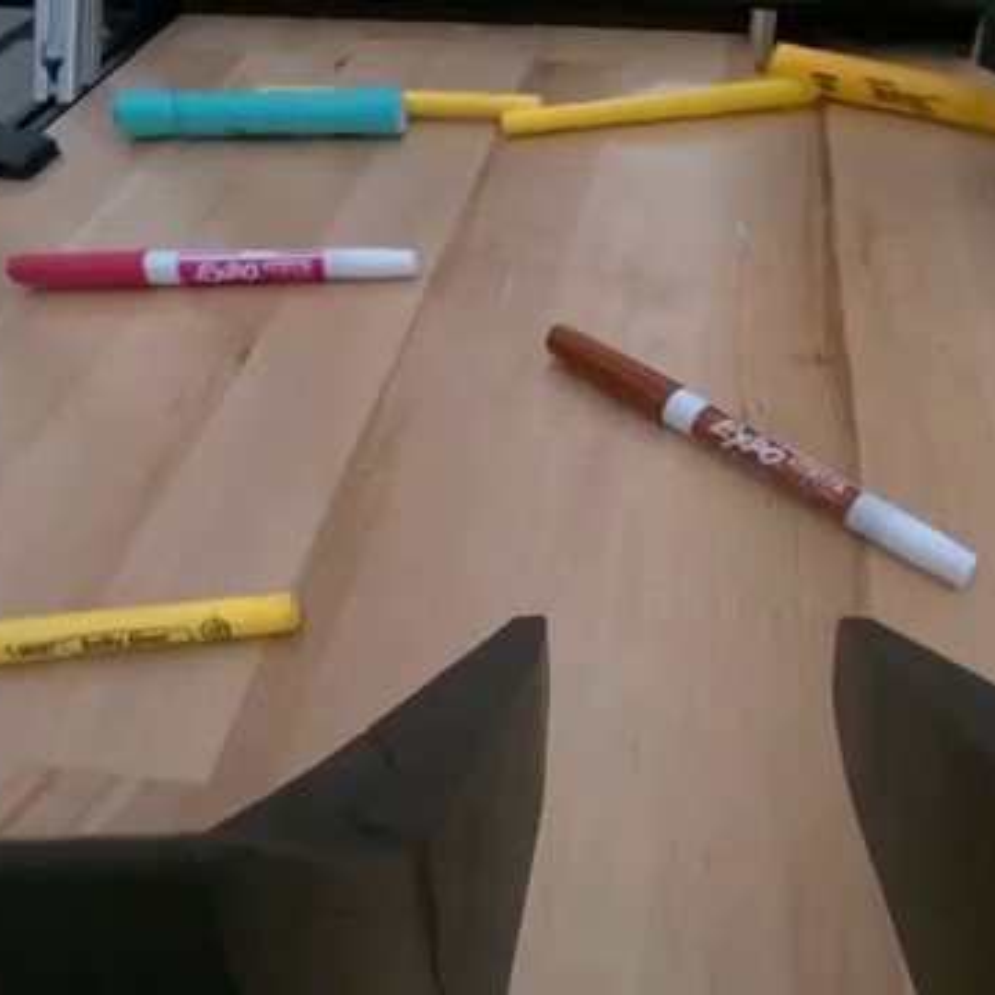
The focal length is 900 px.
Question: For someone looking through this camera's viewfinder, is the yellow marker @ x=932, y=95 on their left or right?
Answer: right

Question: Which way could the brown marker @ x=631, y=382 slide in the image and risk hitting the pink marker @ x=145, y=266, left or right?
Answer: left

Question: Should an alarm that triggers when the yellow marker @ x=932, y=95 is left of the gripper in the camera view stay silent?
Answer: yes

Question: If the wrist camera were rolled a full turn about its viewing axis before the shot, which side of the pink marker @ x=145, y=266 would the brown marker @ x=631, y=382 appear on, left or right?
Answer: right

